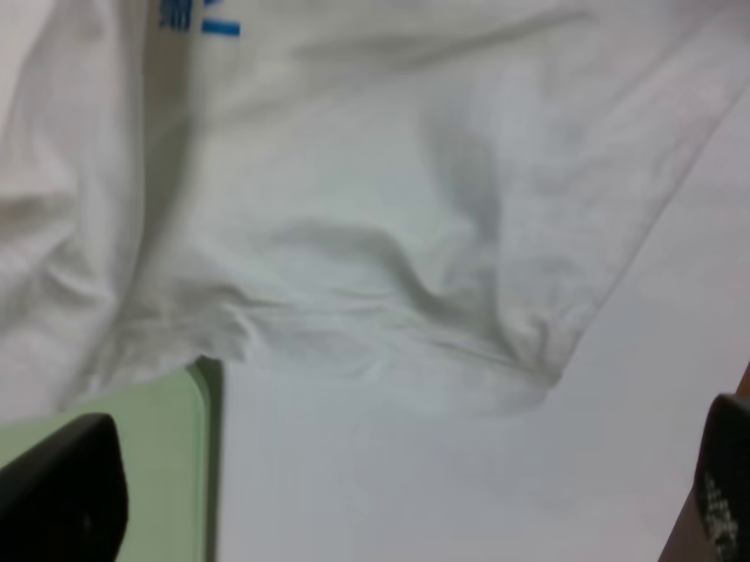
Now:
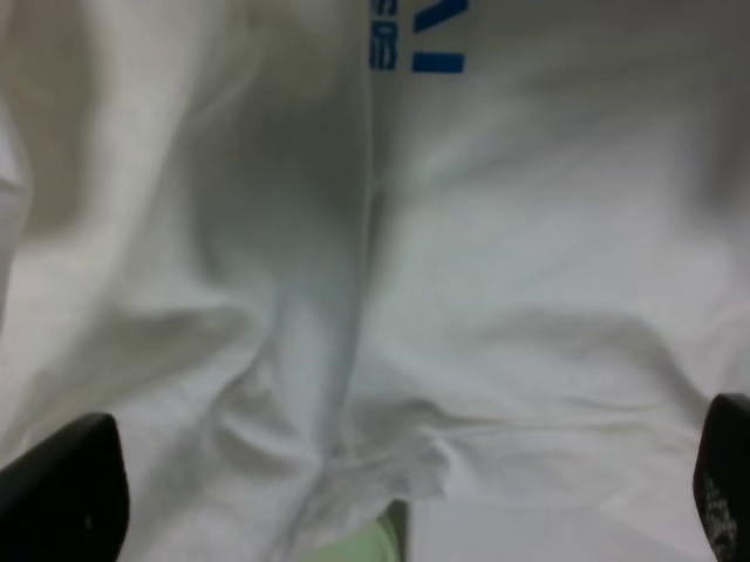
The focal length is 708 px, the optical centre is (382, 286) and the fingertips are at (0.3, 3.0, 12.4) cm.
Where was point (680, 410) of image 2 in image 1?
[408, 298]
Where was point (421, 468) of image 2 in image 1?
[223, 335]
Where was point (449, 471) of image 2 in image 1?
[248, 340]
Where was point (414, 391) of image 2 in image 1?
[222, 278]
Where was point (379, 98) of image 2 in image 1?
[178, 51]
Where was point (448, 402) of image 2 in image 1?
[248, 288]
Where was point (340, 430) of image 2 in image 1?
[155, 298]
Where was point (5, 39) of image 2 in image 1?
out of view
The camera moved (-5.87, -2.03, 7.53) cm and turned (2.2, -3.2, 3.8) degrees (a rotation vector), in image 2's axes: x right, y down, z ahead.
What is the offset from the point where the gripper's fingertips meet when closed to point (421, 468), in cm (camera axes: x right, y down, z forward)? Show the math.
Same point in image 1: (223, 335)
Lens distortion: small
With the camera's turn undone = (223, 335) rotated by (-2.2, 3.2, -3.8) degrees = (268, 371)
Shift in x = 268 - 421 = -153 px
Pixels from centre = 268 - 382 = -114 px
Depth = (focal length * move right - pixels from centre * move ahead) / shift = (708 * (-5.87) - (-114) * 7.53) / (-153) = (-4155.96 - (-858.42)) / (-153) = -3297.54 / (-153) = 21.6 cm
Right of the camera = (x - centre x) * depth / focal length = (421 - 382) * 21.6 / 708 = 1.2 cm
Down from the camera = (y - centre y) * depth / focal length = (468 - 286) * 21.6 / 708 = 5.6 cm
Offset = (right, down, depth) - fingertips = (1.2, 5.6, 21.6) - (0.3, 3.0, 12.4) = (0.9, 2.6, 9.2) cm
Between the fingers? no
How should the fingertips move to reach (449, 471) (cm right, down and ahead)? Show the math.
Same point in image 1: (248, 340)
Lens distortion: small
With the camera's turn undone = (248, 340) rotated by (-2.2, 3.2, -3.8) degrees = (293, 374)
Shift in x = 293 - 449 = -156 px
Pixels from centre = 293 - 382 = -89 px
Depth = (focal length * move right - pixels from centre * move ahead) / shift = (708 * (-5.87) - (-89) * 7.53) / (-156) = (-4155.96 - (-670.17)) / (-156) = -3485.79 / (-156) = 22.3 cm
Right of the camera = (x - centre x) * depth / focal length = (449 - 382) * 22.3 / 708 = 2.1 cm
Down from the camera = (y - centre y) * depth / focal length = (471 - 286) * 22.3 / 708 = 5.8 cm
Offset = (right, down, depth) - fingertips = (2.1, 5.8, 22.3) - (0.3, 3.0, 12.4) = (1.8, 2.8, 9.9) cm
Between the fingers? no
